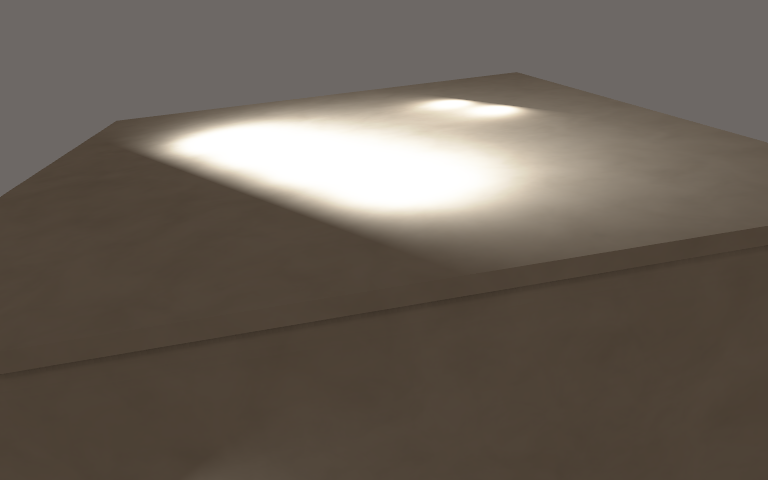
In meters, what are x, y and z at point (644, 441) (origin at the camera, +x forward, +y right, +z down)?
(2.000, 0.983, 0.760)

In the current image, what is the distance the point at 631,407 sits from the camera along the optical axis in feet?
6.289

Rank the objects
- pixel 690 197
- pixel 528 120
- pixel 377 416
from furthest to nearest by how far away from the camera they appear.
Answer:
1. pixel 528 120
2. pixel 690 197
3. pixel 377 416

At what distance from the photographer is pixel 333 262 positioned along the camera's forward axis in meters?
1.715

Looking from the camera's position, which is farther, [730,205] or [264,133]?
[264,133]

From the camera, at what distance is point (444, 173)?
245.0 centimetres

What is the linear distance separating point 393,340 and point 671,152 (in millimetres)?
1664

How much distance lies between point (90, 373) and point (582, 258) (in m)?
1.474

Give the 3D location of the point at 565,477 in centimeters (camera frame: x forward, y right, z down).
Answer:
(200.8, 68.8, 90.0)

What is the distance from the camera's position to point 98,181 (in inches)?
113.67

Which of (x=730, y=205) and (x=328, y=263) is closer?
(x=328, y=263)

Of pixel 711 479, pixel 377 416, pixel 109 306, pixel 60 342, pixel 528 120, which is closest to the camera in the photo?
pixel 60 342

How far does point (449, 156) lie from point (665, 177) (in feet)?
3.255

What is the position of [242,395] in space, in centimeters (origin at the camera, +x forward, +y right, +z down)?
(162.2, -43.3, 47.6)

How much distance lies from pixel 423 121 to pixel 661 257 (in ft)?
6.934

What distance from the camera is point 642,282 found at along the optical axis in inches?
66.91

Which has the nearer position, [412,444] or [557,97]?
[412,444]

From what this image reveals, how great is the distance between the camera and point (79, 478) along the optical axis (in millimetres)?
1646

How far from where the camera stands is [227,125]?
3999 millimetres

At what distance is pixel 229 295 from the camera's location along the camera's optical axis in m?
1.579

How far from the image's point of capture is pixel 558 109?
3.443 metres

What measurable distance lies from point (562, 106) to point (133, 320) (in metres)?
2.980

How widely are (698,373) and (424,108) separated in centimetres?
259.1
